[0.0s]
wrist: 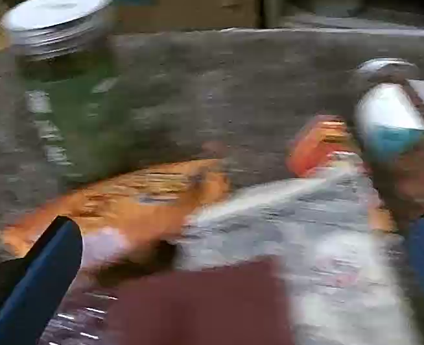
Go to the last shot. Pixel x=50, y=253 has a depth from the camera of 9.4 centimeters.
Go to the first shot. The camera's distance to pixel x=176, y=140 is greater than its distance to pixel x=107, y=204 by 9.9 centimeters.
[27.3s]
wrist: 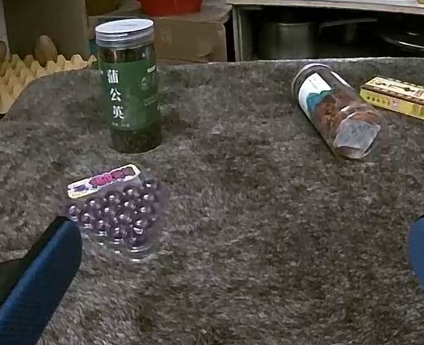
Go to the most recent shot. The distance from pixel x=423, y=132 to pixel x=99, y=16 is 80.8 centimeters.
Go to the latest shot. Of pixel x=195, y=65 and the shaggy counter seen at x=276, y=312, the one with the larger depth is pixel x=195, y=65.
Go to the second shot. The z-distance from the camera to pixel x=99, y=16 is 91.7 centimeters.
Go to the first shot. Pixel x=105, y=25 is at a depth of 19.5 centimeters.
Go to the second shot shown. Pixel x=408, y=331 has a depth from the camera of 20.5 centimeters.
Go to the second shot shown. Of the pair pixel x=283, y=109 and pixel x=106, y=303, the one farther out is pixel x=283, y=109.
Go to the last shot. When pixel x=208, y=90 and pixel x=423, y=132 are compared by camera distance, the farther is pixel x=208, y=90.
